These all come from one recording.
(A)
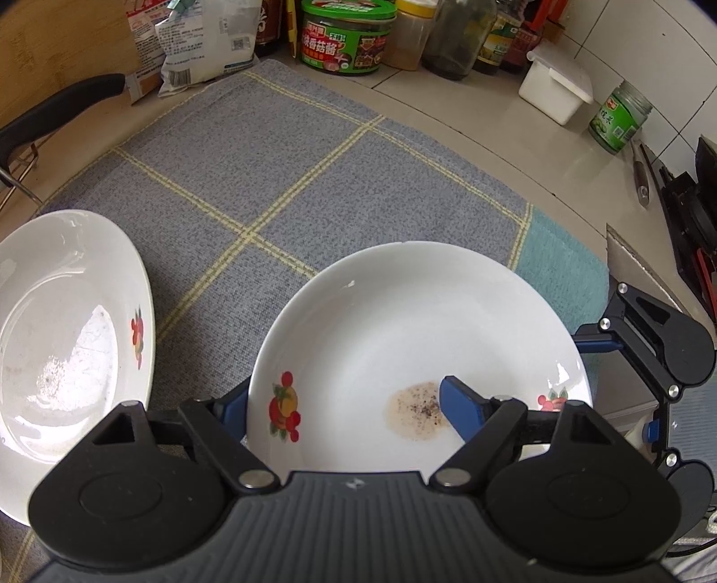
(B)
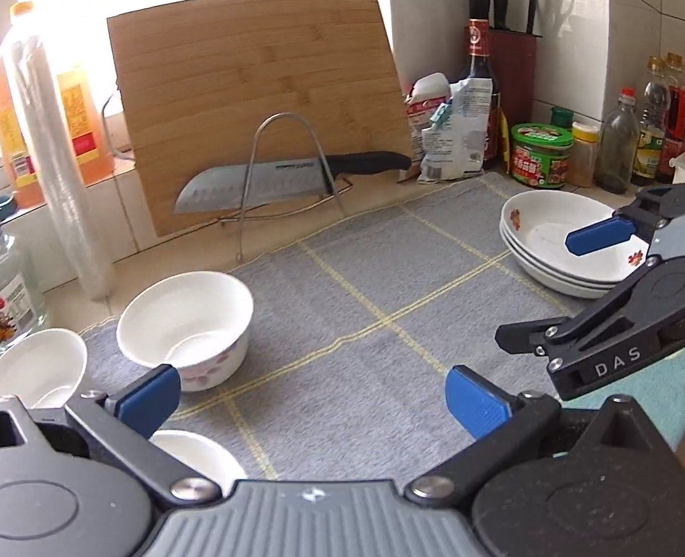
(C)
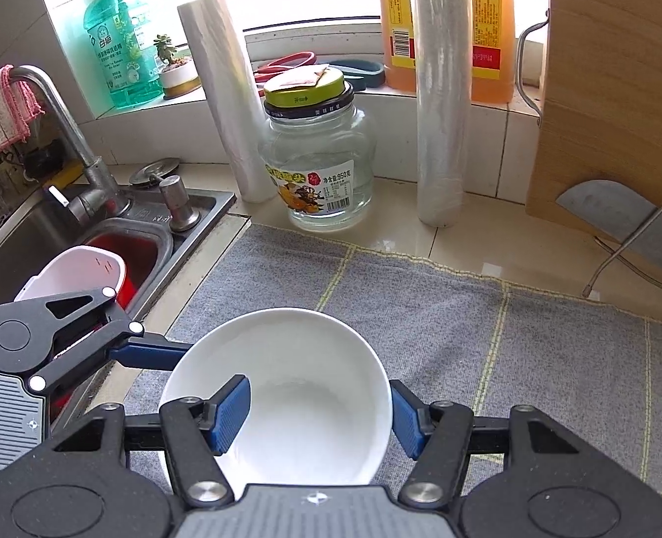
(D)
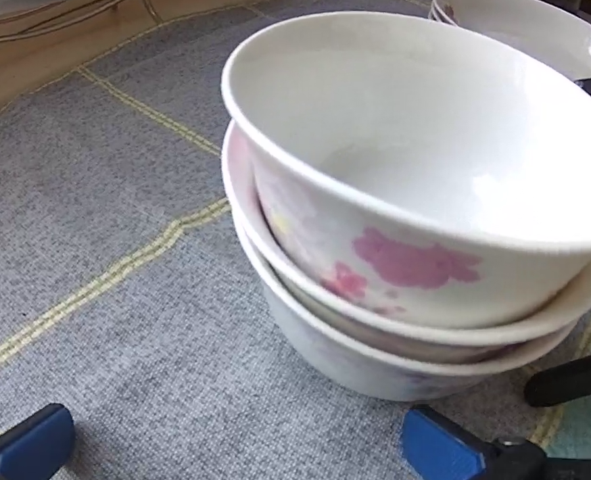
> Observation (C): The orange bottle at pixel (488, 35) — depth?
~265 millimeters
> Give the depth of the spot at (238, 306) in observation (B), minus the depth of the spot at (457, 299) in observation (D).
231 millimeters
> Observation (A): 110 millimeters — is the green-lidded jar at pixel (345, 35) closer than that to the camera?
nope
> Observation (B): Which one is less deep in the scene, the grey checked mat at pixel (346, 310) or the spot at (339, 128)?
the grey checked mat at pixel (346, 310)
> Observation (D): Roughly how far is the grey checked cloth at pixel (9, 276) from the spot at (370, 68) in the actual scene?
~157 millimeters
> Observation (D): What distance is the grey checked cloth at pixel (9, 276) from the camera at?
~178 millimeters
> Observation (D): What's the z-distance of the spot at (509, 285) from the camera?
~90 millimeters
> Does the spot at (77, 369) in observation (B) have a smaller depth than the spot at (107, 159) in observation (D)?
nope
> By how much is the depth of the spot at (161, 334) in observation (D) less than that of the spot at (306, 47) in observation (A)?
114 millimeters
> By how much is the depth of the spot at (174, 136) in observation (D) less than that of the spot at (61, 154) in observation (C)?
372 millimeters
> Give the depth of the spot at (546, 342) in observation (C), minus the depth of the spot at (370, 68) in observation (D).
98 millimeters
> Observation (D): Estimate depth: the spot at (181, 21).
~348 millimeters
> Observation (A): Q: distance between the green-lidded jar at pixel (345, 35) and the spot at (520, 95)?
~292 millimeters
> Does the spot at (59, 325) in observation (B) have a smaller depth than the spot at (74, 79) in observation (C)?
yep
